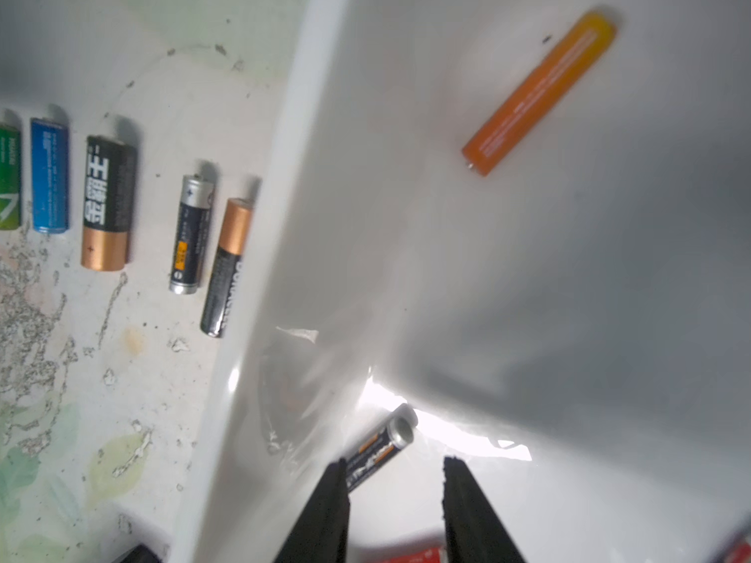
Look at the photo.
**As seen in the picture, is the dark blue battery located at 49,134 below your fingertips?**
no

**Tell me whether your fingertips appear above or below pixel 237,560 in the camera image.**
above

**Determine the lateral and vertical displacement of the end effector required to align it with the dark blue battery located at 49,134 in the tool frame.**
left: 14.2 cm / up: 7.7 cm

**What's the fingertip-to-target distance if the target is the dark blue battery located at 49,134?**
approx. 18.3 cm

